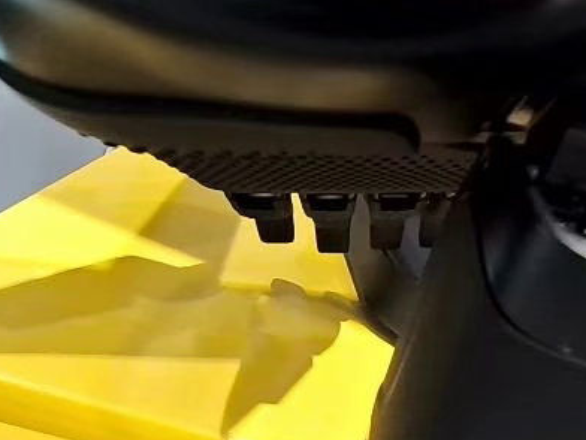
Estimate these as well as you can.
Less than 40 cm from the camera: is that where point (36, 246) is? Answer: yes
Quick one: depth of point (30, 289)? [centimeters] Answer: 13.8
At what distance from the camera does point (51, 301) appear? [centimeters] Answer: 13.8
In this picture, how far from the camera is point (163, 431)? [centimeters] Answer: 11.4
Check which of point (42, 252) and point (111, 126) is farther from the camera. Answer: point (42, 252)
